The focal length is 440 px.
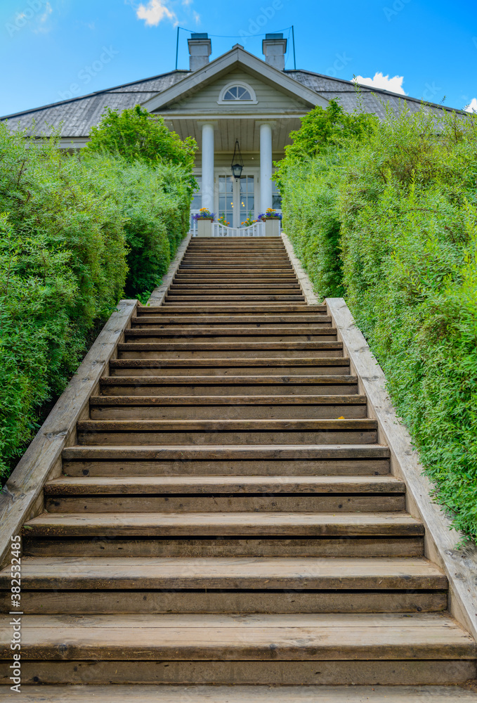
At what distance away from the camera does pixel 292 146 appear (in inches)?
359

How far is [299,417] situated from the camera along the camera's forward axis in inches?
126

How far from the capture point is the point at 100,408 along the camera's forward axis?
325cm

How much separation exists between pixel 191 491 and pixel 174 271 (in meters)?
4.53

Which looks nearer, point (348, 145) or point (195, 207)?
point (348, 145)

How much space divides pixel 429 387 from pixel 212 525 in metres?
1.34

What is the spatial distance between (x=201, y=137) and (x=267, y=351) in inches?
408

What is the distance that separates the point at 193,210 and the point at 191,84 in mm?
3582

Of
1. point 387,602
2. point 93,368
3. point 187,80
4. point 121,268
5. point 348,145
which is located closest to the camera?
point 387,602

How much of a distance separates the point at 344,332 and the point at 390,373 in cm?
103

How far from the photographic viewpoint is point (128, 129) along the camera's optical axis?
27.1 ft

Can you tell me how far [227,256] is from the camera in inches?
299

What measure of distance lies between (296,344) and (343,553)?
205 cm

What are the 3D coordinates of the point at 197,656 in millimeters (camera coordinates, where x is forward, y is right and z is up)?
(1814, -172, -1267)

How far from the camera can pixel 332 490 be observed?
2508 mm

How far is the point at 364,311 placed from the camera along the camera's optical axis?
391 cm

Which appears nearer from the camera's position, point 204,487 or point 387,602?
point 387,602

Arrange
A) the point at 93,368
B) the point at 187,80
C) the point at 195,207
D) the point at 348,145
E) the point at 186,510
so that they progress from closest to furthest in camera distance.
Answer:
the point at 186,510
the point at 93,368
the point at 348,145
the point at 187,80
the point at 195,207

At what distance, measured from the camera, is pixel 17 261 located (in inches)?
107

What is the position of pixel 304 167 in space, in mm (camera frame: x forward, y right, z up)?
(7906, 1194, 3322)

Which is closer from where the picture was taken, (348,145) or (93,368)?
(93,368)

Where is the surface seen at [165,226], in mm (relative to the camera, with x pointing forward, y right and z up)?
(6066, -1014, 1740)

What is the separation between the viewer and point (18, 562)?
2.17 meters
